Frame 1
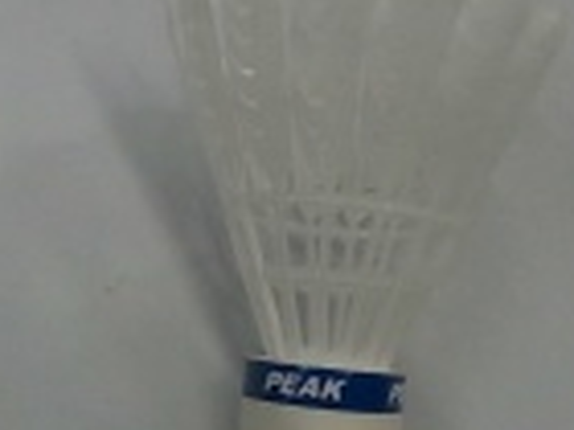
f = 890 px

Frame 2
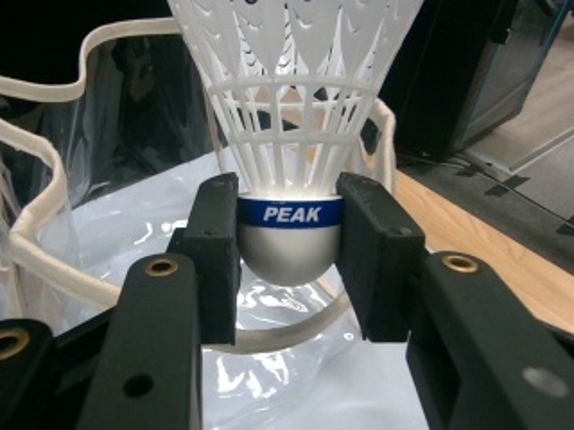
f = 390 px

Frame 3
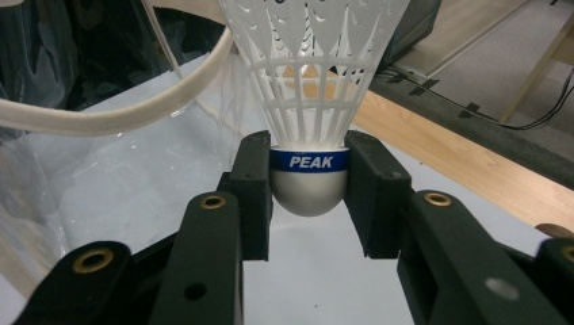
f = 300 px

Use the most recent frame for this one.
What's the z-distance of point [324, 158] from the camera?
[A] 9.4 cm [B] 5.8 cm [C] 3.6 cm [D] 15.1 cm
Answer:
A
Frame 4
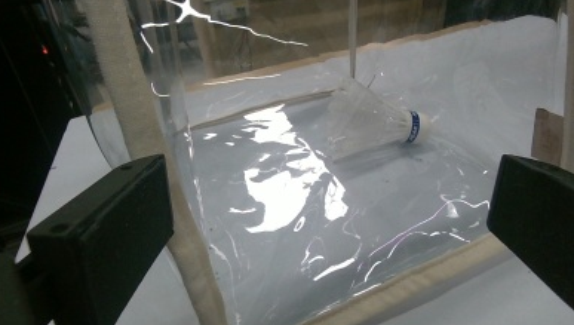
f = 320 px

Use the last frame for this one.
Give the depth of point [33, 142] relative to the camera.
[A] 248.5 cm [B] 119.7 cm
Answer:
B
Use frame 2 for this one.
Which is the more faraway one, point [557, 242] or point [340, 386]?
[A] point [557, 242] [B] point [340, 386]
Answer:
A
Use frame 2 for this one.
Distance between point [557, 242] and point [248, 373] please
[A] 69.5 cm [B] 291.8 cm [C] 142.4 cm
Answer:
C
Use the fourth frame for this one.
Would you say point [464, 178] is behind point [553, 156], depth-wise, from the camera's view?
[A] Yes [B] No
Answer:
A
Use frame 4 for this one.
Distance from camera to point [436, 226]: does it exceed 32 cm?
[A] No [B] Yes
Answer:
A
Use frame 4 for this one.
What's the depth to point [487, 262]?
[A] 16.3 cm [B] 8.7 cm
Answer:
A
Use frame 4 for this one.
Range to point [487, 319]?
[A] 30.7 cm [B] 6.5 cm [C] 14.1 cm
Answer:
C
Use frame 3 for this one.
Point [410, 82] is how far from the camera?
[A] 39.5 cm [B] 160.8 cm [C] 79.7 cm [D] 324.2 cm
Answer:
B
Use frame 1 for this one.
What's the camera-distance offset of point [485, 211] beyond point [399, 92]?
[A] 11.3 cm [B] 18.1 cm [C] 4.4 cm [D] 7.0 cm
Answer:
C
